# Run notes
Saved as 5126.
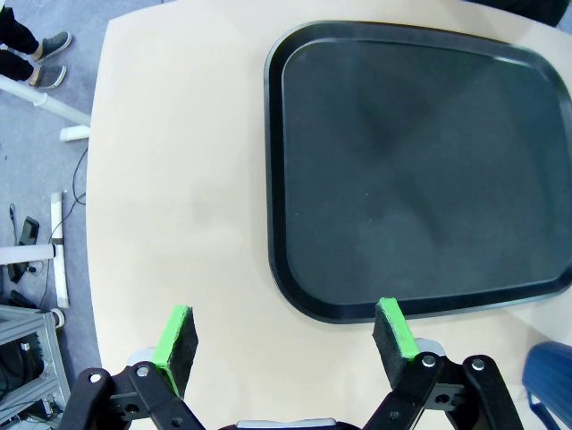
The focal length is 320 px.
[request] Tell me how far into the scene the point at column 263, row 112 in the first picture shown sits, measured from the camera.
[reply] 0.274 meters.
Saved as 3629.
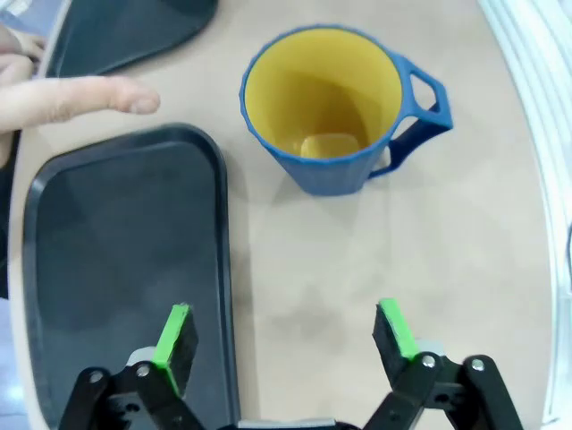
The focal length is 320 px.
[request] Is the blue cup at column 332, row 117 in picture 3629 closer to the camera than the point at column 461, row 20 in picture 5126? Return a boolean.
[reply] True
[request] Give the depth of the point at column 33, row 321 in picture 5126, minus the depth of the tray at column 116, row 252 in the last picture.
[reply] 0.696 meters.
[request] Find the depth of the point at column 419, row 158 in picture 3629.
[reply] 0.240 meters.
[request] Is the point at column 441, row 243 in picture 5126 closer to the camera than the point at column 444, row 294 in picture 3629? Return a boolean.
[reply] False
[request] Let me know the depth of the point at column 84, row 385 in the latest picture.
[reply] 0.076 meters.
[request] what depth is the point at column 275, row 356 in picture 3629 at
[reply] 0.237 meters.
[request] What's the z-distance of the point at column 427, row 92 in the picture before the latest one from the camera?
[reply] 0.263 meters.
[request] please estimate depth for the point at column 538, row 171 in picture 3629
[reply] 0.219 meters.
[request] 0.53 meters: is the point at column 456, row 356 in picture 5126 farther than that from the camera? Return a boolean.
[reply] False
